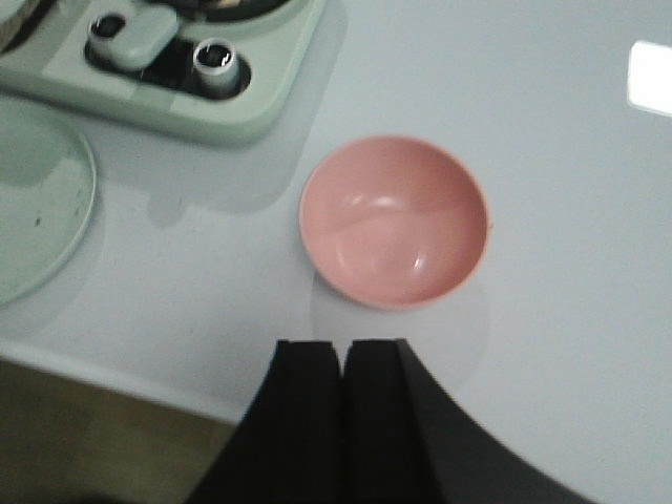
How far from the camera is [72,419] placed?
106.9 cm

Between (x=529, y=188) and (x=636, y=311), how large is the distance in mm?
127

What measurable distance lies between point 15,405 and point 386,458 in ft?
4.063

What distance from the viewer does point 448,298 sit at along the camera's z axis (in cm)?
39.9

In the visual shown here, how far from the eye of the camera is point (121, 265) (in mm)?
402

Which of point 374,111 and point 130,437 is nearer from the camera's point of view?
point 374,111

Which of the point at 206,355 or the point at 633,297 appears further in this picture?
the point at 633,297

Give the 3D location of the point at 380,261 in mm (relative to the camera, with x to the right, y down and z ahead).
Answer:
(37, 17, 397)

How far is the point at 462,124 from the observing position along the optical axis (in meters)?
0.476

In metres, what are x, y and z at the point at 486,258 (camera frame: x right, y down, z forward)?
(0.123, 0.015, 0.415)

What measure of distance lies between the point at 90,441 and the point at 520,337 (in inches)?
38.29

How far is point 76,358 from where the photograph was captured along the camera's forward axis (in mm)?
369

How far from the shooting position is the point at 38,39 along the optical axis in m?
0.417

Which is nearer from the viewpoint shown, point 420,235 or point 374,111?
point 420,235

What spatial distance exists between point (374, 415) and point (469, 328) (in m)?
0.319

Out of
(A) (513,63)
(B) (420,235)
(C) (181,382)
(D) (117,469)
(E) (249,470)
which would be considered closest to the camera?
(E) (249,470)

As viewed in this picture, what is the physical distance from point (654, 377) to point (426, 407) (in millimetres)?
373

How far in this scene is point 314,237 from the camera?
0.389 meters

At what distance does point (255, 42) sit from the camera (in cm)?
42.7

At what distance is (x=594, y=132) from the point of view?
477mm

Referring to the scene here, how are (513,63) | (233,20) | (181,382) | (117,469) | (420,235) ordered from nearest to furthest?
(181,382), (420,235), (233,20), (513,63), (117,469)

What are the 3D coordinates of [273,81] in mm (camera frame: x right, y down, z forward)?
(-47, -126, 411)

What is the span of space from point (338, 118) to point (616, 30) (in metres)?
0.309
